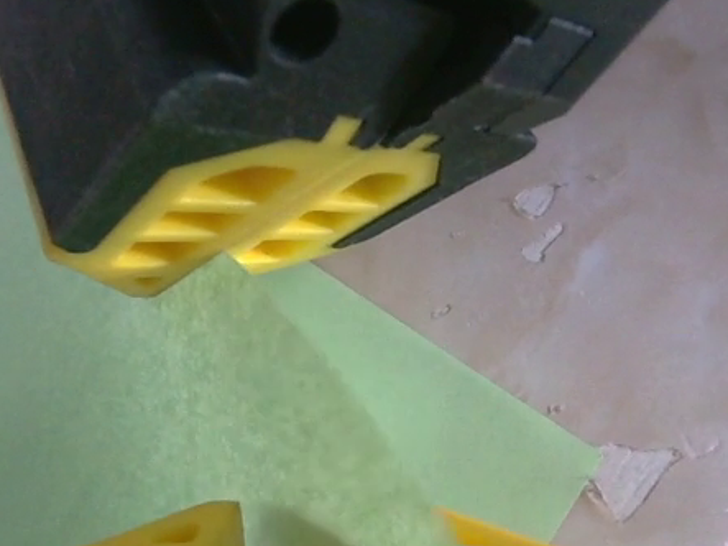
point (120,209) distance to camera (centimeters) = 6.7
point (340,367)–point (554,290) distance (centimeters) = 4.6
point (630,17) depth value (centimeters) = 6.3
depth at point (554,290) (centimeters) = 13.4
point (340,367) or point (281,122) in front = point (281,122)
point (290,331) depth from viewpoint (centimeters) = 13.5
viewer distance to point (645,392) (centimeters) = 12.6
